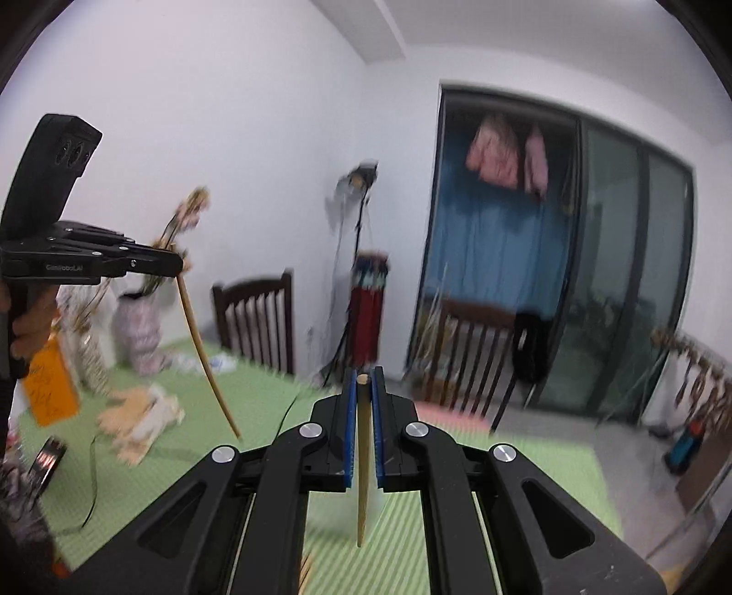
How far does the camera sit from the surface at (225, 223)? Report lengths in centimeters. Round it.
Around 100 centimeters.
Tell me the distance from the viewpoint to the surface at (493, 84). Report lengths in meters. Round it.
The surface at (493, 84) sits about 1.38 meters away.
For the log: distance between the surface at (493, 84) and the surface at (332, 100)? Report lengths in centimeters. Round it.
About 115 centimeters.
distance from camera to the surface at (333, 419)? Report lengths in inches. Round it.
That's 3 inches.
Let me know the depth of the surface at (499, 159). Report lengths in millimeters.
Roughly 2086 millimeters.
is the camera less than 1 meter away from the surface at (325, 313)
No
